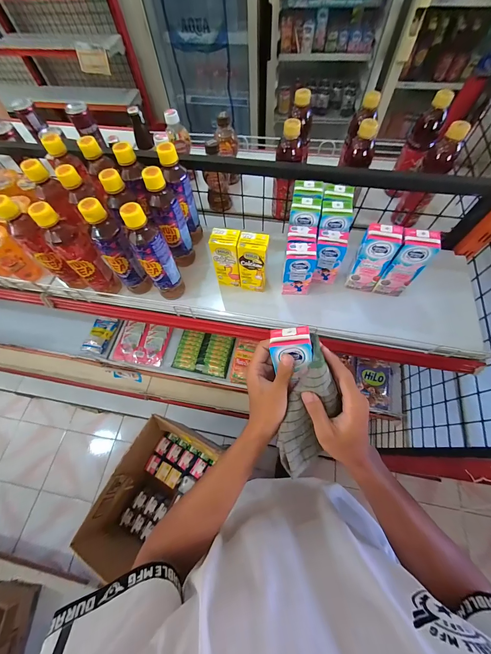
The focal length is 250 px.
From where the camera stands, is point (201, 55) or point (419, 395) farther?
point (201, 55)

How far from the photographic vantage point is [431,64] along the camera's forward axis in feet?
3.861

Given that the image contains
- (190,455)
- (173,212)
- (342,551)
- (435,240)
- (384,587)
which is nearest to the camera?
(384,587)

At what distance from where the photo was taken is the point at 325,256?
0.462 meters

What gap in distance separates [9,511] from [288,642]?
178.5cm

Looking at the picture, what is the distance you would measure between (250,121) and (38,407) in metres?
2.082

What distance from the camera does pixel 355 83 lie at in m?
1.332

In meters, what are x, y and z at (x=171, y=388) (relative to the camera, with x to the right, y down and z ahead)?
(-0.318, 0.265, 1.097)

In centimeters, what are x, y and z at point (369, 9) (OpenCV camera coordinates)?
(52.2, -134.1, 107.4)

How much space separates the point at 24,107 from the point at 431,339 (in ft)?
3.509

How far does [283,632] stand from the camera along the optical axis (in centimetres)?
20.0

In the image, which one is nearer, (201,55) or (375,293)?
(375,293)

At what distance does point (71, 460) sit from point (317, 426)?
156.0 cm

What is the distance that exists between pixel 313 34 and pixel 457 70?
0.680m

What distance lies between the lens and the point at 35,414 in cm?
154.3

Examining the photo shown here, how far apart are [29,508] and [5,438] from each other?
43.9cm

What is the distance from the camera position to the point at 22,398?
1.520m

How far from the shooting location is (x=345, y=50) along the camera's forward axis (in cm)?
119.2

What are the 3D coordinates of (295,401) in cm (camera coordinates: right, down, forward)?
(6.6, 9.8, 33.3)

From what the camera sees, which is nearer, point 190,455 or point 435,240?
point 435,240

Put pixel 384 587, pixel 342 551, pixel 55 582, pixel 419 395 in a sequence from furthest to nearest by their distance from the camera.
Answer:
1. pixel 55 582
2. pixel 419 395
3. pixel 342 551
4. pixel 384 587

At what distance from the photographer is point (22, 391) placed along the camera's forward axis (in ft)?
4.876

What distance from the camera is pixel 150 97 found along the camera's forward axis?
199.3 centimetres
